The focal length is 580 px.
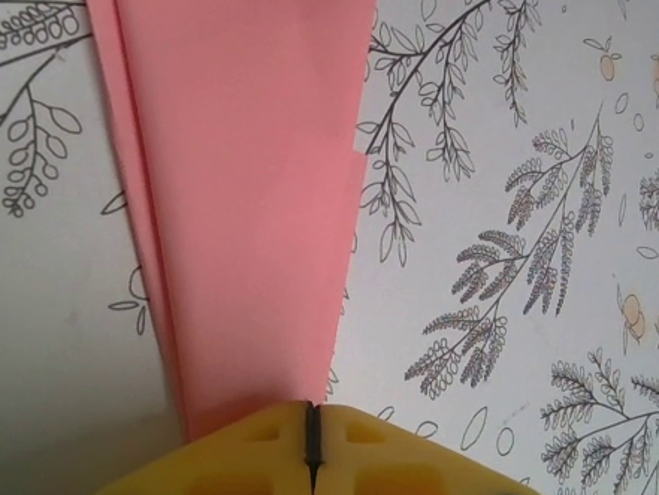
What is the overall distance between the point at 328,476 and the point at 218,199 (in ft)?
0.147

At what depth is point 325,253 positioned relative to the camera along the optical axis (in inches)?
4.10

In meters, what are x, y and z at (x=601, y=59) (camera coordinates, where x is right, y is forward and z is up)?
(0.083, 0.178, 0.058)

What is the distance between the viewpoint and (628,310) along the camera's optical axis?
0.572 feet

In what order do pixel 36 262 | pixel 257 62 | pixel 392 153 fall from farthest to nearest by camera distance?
pixel 392 153
pixel 257 62
pixel 36 262

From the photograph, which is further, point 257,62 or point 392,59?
point 392,59

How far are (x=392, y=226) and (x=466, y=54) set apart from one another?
0.164 ft

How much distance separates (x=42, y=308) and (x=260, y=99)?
1.89 inches

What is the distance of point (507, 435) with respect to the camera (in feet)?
0.440

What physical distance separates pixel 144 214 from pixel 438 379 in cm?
7.0

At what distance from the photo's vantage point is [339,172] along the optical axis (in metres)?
0.108

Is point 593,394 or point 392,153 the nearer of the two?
point 392,153

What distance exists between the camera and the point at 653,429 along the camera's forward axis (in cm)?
17.7

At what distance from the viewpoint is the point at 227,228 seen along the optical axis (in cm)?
9.3

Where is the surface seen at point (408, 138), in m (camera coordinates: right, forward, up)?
(0.016, 0.122, 0.023)

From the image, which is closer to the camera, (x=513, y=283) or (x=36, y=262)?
(x=36, y=262)

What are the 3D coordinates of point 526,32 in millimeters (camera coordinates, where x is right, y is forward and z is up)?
(52, 154, 57)

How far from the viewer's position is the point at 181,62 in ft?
0.294

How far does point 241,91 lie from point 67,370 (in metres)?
0.051

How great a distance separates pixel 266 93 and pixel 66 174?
0.120ft

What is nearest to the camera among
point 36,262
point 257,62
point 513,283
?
point 36,262

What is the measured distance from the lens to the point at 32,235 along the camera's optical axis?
7.5 centimetres

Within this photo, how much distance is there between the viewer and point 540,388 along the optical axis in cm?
14.3
